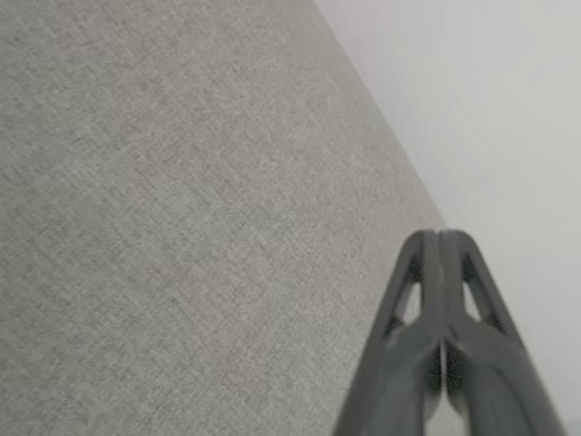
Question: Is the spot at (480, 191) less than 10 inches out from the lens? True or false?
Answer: False.

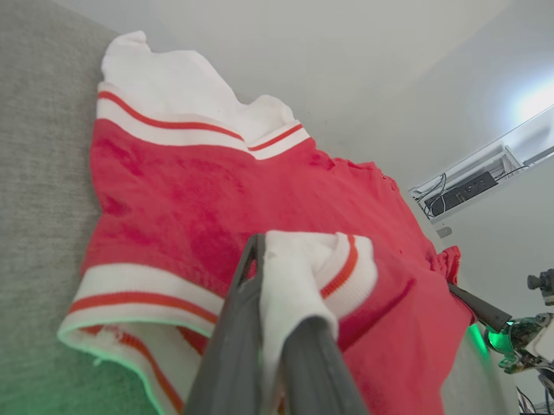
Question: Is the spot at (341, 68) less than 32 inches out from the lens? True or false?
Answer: True.

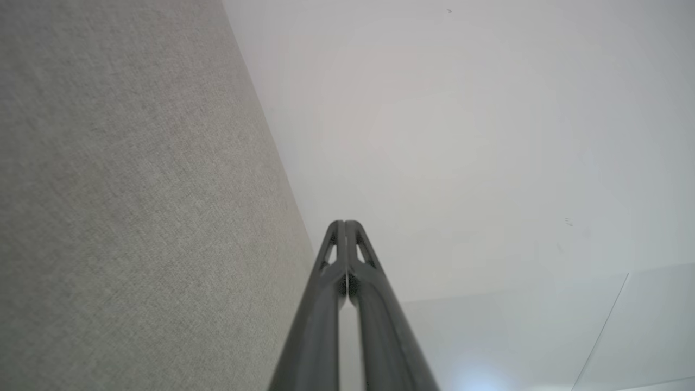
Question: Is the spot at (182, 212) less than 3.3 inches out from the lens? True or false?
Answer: False.

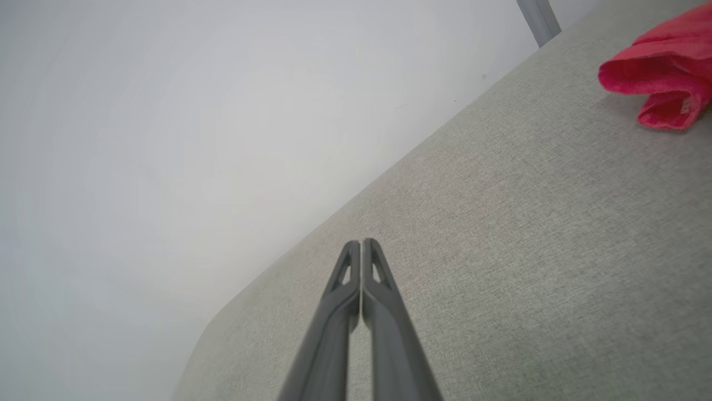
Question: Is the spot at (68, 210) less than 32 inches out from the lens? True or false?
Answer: True.

